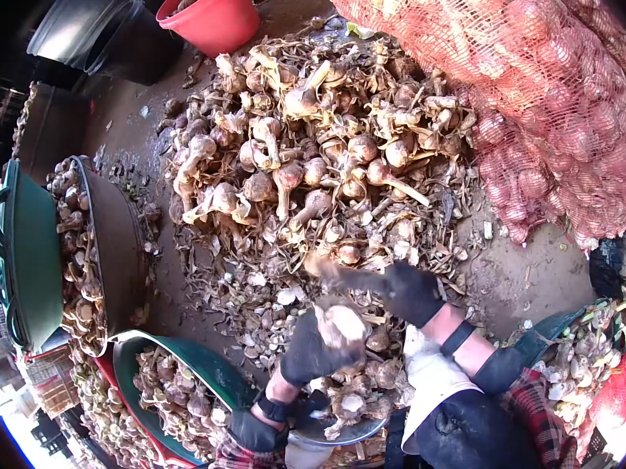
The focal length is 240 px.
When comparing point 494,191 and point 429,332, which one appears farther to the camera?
point 494,191

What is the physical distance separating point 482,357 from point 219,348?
617mm

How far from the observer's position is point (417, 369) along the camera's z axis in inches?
13.18

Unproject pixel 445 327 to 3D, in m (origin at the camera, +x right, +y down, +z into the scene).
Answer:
(0.189, 0.133, 0.288)

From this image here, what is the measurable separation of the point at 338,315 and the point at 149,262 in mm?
635

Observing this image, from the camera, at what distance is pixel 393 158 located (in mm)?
403

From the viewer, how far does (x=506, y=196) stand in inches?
14.30

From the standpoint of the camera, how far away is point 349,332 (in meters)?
0.24

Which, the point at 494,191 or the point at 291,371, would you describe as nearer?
the point at 291,371

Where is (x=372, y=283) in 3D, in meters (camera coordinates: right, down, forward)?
(0.084, 0.070, 0.331)

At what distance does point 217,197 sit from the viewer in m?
0.44

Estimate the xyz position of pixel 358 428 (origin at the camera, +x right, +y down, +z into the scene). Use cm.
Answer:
(10.3, 46.1, 42.4)

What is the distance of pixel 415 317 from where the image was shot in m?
0.31

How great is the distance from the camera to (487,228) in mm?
417

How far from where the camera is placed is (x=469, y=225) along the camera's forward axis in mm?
442

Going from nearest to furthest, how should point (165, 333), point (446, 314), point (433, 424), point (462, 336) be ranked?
point (433, 424)
point (462, 336)
point (446, 314)
point (165, 333)

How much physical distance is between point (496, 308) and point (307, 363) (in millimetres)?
462

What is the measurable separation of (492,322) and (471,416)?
383mm

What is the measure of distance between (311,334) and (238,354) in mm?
446

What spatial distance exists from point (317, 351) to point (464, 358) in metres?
0.22

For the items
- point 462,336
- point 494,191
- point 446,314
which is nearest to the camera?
point 462,336

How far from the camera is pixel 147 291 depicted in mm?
605
